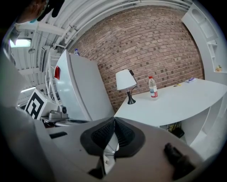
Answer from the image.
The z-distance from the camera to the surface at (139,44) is 0.636 m.
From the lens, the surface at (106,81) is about 0.951 m away.
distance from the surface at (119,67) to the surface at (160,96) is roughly 0.690 m
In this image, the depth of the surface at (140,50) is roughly 0.656 m.
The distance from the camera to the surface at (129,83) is 0.473 m.
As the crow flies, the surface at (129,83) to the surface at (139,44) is 0.712 m.
